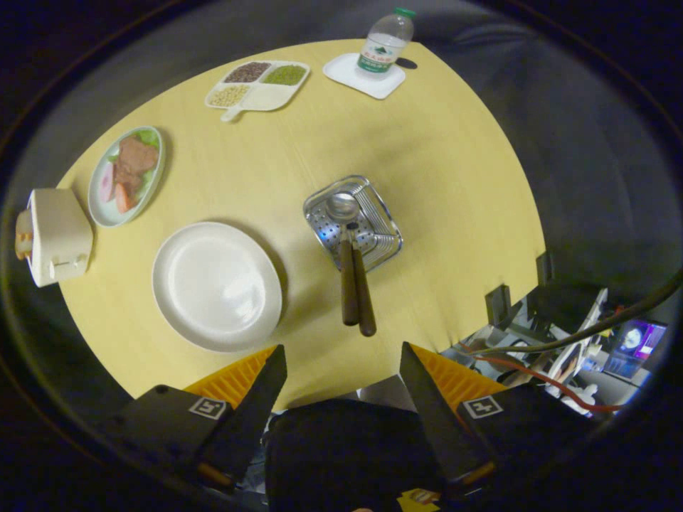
Would you say the point at <499, 306> is behind the point at <245, 313>, depth-wise, from the camera's view? Yes or no?
yes

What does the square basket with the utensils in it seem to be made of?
Shiny metal

Depth estimate for the point at <306, 134>, please. Measure in centimetres.
31 centimeters

Looking at this photo, what's the depth of the point at <230, 417>? Measure in centimetres.
6 centimeters

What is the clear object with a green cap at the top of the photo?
It is a plastic bottle.

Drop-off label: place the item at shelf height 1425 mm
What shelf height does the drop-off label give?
1425 mm

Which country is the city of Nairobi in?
Nairobi is in Kenya.

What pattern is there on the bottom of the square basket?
It has a pattern of small round holes.

